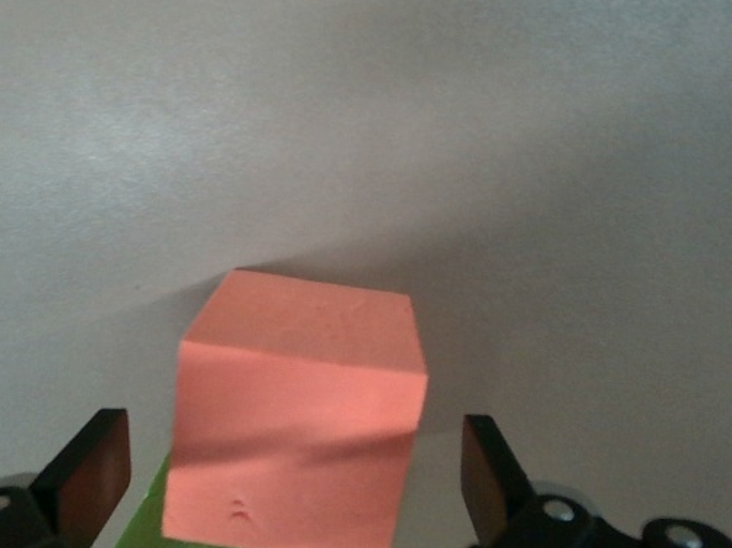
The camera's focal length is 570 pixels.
Query: Suppose the green block at (174, 545) is moved to where the salmon-orange block at (297, 434) now sits. Which way does it go in the image, right or left?
Result: right
Query: In image coordinates where x increases rightward, what sign, negative or positive, does the horizontal displacement from the salmon-orange block at (297, 434) to the green block at (174, 545) have?
Result: negative
